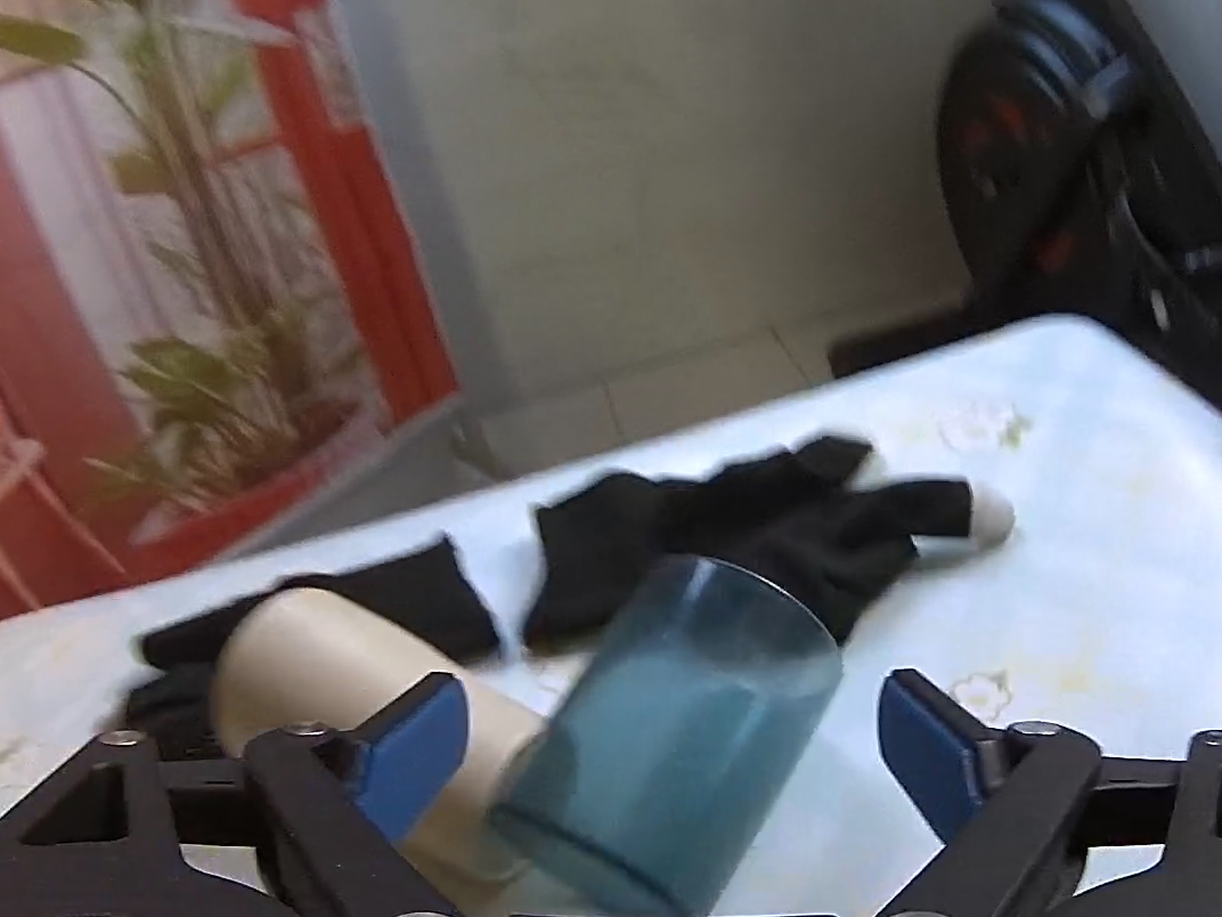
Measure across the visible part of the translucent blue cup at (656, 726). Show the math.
Physical size: about 6.4 cm
Endpoints: (579, 679), (774, 800)
Apparent size = sqrt((774 - 579)^2 + (800 - 679)^2) = 229 px
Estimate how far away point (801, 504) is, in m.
0.327
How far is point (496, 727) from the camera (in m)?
0.231
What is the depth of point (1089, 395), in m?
0.378
